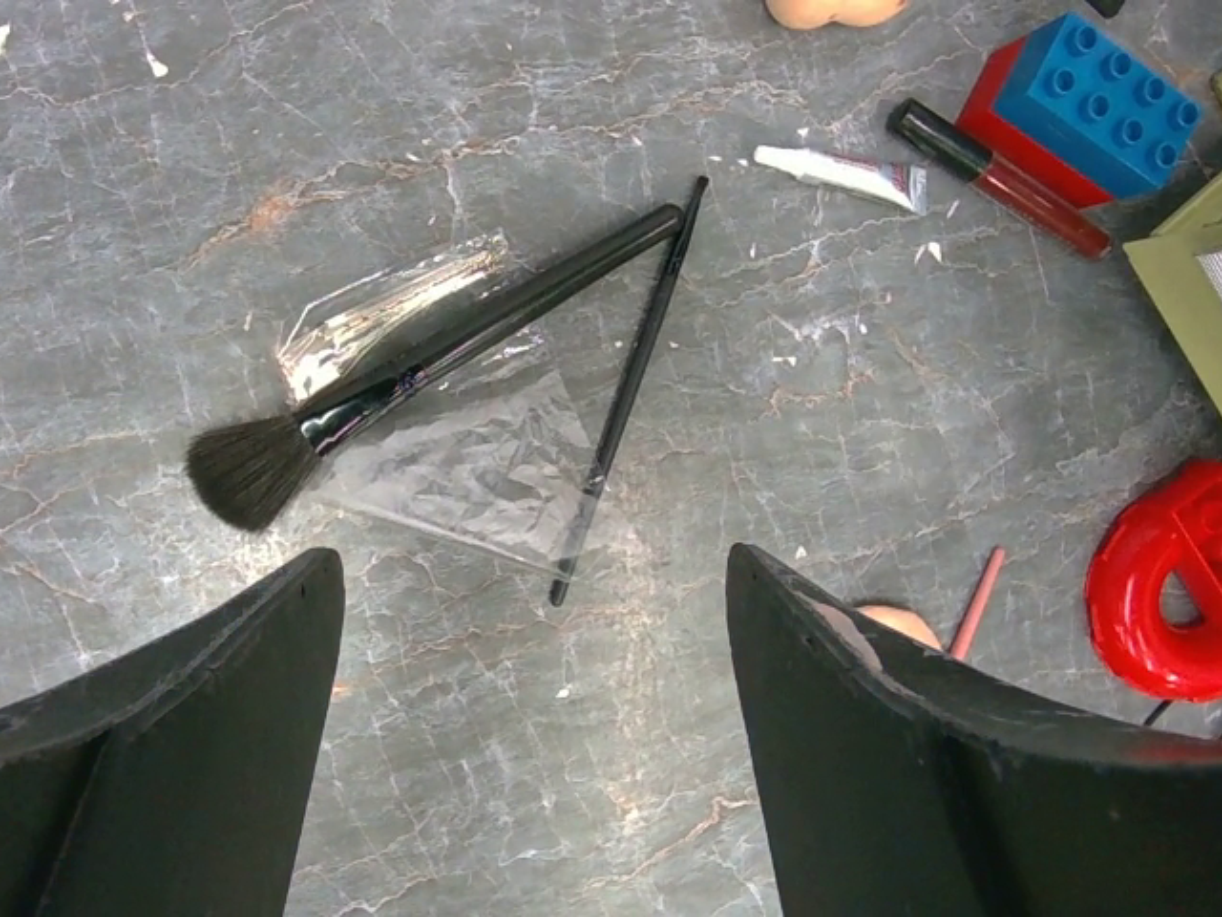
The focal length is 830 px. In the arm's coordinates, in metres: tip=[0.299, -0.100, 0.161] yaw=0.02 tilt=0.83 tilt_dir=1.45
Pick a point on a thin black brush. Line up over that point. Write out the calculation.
Thin black brush: pixel (625, 402)
Going straight down, the gripper lands at: (468, 488)
Error right in the image ≈ 0.057 m
Error up in the image ≈ 0.031 m
Image right, in the arm's axes = (cos(yaw), sin(yaw)) = (cos(0.02), sin(0.02)) = (1.000, 0.020)
Image up, in the arm's axes = (-sin(yaw), cos(yaw)) = (-0.020, 1.000)
Move = error right × image right + error up × image up = 0.057 × (1.000, 0.020) + 0.031 × (-0.020, 1.000) = (0.056, 0.032) m
Goal = tip + move = (0.299, -0.100) + (0.056, 0.032) = (0.355, -0.068) m
Length of the move = √(0.056² + 0.032²) = 0.064 m
Lined up already (within 0.02 m)? 0.064 ≥ 0.02, so no
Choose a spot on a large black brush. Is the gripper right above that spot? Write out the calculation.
Large black brush: pixel (445, 352)
Going straight down, the gripper lands at: (468, 488)
Error right in the image ≈ -0.008 m
Error up in the image ≈ 0.048 m
Image right, in the arm's axes = (cos(yaw), sin(yaw)) = (cos(0.02), sin(0.02)) = (1.000, 0.020)
Image up, in the arm's axes = (-sin(yaw), cos(yaw)) = (-0.020, 1.000)
Move = error right × image right + error up × image up = -0.008 × (1.000, 0.020) + 0.048 × (-0.020, 1.000) = (-0.009, 0.048) m
Goal = tip + move = (0.299, -0.100) + (-0.009, 0.048) = (0.290, -0.052) m
Length of the move = √((-0.009)² + 0.048²) = 0.049 m
Lined up (within 0.02 m)? 0.049 ≥ 0.02, so no
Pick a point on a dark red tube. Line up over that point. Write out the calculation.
Dark red tube: pixel (1001, 176)
Going straight down, the gripper lands at: (468, 488)
Error right in the image ≈ 0.199 m
Error up in the image ≈ 0.115 m
Image right, in the arm's axes = (cos(yaw), sin(yaw)) = (cos(0.02), sin(0.02)) = (1.000, 0.020)
Image up, in the arm's axes = (-sin(yaw), cos(yaw)) = (-0.020, 1.000)
Move = error right × image right + error up × image up = 0.199 × (1.000, 0.020) + 0.115 × (-0.020, 1.000) = (0.197, 0.119) m
Goal = tip + move = (0.299, -0.100) + (0.197, 0.119) = (0.496, 0.019) m
Length of the move = √(0.197² + 0.119²) = 0.230 m
Lined up already (within 0.02 m)? 0.230 ≥ 0.02, so no
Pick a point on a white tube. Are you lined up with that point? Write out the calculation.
White tube: pixel (848, 176)
Going straight down, the gripper lands at: (468, 488)
Error right in the image ≈ 0.140 m
Error up in the image ≈ 0.114 m
Image right, in the arm's axes = (cos(yaw), sin(yaw)) = (cos(0.02), sin(0.02)) = (1.000, 0.020)
Image up, in the arm's axes = (-sin(yaw), cos(yaw)) = (-0.020, 1.000)
Move = error right × image right + error up × image up = 0.140 × (1.000, 0.020) + 0.114 × (-0.020, 1.000) = (0.138, 0.117) m
Goal = tip + move = (0.299, -0.100) + (0.138, 0.117) = (0.437, 0.017) m
Length of the move = √(0.138² + 0.117²) = 0.181 m
Lined up (within 0.02 m)? 0.181 ≥ 0.02, so no
